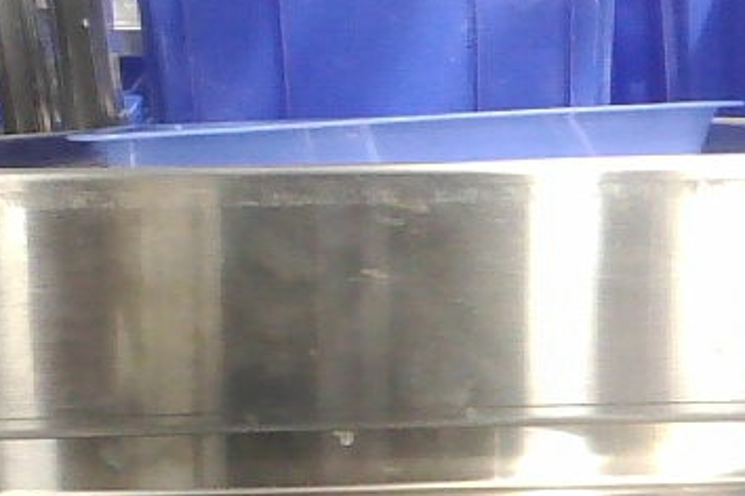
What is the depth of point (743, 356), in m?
0.271
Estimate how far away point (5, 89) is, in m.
1.032
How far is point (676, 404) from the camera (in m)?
0.273
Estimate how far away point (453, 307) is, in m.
0.267
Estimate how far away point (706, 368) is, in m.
0.272
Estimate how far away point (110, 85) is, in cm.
100.7
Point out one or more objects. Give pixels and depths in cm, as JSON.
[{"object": "blue plastic tray", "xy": [640, 125], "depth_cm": 50.1}]
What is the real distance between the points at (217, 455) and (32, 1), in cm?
82.2
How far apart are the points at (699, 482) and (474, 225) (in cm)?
11.1
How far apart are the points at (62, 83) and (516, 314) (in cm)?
88.1
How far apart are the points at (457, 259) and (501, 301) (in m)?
0.016
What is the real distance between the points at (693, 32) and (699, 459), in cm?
66.2
